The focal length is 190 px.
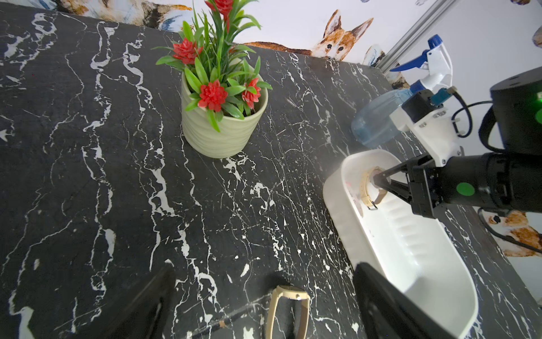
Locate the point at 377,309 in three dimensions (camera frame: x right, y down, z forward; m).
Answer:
(0.045, 0.054, 0.075)

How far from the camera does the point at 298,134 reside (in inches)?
14.39

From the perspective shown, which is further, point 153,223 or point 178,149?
point 178,149

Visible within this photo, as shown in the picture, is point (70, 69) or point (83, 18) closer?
point (70, 69)

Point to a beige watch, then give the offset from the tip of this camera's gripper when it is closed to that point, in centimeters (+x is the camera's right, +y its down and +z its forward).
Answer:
[364,190], offset (18.0, -0.8, 24.9)

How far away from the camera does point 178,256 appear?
21.1cm

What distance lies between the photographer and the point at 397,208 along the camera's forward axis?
33.9cm

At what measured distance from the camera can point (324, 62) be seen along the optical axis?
0.524 meters

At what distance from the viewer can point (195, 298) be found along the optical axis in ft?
0.660

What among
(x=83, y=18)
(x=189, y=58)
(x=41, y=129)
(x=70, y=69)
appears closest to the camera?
(x=189, y=58)

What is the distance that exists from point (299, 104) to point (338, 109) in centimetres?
11.4

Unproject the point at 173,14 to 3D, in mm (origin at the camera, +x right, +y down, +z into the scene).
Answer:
(-178, -273, 366)

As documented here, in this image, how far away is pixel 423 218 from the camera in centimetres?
30.9

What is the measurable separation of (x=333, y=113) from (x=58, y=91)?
46.6 centimetres

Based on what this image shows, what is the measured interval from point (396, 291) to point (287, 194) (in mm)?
225

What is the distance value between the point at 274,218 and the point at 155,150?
184mm

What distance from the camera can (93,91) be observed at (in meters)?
0.256

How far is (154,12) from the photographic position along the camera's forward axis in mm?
355
